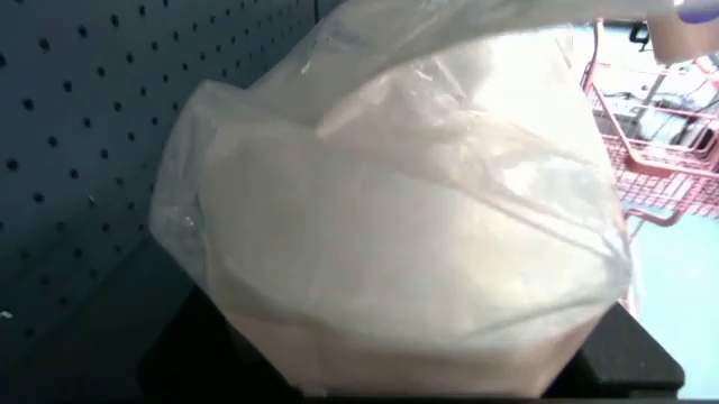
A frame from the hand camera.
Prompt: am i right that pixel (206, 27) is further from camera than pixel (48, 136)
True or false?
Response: true

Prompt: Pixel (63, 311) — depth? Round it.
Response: approx. 26 cm

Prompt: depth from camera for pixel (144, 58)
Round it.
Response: approx. 27 cm

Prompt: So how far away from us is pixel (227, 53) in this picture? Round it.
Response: approx. 36 cm

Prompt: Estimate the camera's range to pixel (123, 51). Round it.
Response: approx. 26 cm

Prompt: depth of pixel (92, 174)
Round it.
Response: approx. 26 cm

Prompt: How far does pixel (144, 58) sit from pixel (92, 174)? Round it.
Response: approx. 9 cm

